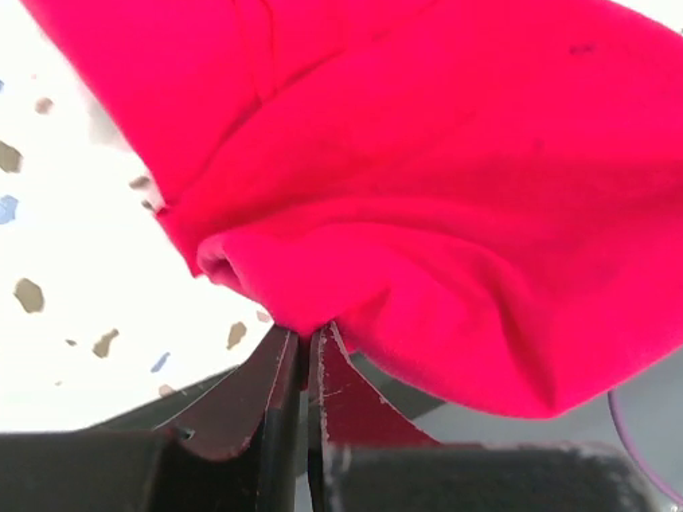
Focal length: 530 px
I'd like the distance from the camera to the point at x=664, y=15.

0.375 m.

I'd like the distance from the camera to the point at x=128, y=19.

0.218 m.

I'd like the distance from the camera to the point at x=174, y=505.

0.037 m.

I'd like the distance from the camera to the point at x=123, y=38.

0.219 m.

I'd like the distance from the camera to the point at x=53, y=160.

0.237 m.

